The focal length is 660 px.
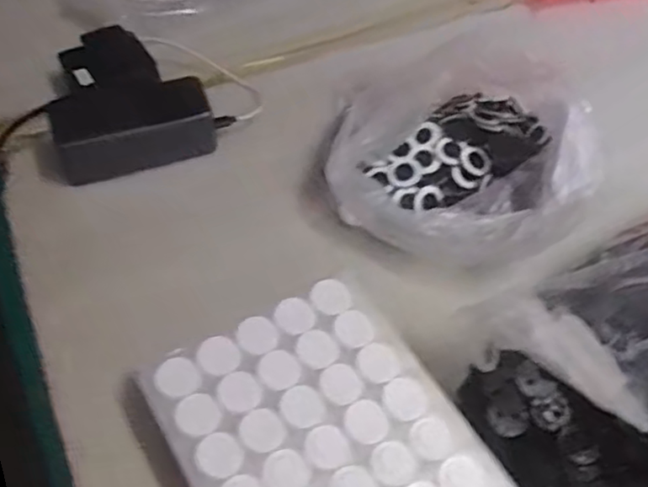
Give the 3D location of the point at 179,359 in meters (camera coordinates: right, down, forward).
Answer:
(-0.093, 0.074, 0.425)

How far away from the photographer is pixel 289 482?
387mm

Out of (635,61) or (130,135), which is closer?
(130,135)

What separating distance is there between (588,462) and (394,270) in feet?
0.618

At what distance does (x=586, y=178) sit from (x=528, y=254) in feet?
0.223

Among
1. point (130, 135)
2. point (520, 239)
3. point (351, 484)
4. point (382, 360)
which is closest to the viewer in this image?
point (351, 484)

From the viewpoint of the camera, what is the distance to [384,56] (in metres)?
0.633

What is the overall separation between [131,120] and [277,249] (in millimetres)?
157

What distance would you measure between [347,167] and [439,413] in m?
0.208

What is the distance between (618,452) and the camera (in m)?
0.421

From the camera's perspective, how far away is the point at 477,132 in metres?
0.558

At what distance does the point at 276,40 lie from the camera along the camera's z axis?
25.30 inches

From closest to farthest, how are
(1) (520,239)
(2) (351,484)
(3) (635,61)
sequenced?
(2) (351,484) → (1) (520,239) → (3) (635,61)

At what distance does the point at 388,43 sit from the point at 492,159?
0.588 ft

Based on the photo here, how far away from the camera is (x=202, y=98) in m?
0.545

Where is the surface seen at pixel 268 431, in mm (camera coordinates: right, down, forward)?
(-34, 115, 402)

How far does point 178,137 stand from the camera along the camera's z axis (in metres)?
0.553

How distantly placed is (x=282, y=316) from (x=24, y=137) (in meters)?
0.292

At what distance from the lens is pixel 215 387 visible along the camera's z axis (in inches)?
16.43

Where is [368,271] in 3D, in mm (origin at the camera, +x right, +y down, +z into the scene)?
(35, 22, 520)

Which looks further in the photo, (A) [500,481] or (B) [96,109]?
(B) [96,109]

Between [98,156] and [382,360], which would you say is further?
[98,156]

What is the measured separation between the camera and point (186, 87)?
560 millimetres
